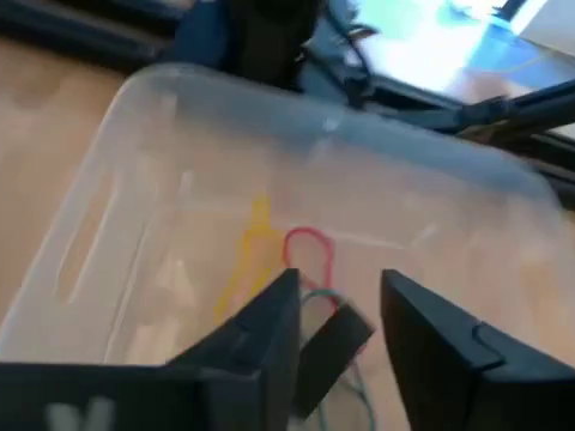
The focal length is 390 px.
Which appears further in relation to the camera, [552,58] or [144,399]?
[552,58]

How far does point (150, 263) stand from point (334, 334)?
9.6cm

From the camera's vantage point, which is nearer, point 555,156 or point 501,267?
point 501,267

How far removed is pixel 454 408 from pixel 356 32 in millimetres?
378

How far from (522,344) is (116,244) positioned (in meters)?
0.18

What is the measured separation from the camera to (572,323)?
0.808ft

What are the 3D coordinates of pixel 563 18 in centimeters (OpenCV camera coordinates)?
(177.5, -126.7, 245.3)

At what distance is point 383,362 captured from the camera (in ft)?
0.64

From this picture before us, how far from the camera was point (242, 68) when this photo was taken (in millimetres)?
249

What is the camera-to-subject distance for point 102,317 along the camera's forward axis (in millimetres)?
173

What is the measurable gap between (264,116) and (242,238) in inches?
3.97

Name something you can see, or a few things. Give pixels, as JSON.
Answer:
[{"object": "dark band", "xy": [333, 345]}]

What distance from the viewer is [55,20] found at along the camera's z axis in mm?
253

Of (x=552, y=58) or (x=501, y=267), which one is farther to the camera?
(x=552, y=58)

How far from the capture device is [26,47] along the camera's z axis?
0.836 ft

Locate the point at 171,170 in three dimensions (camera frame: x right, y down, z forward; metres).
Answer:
(-0.068, -0.026, 0.229)

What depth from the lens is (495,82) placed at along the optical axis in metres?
0.40

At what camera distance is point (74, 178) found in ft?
0.68
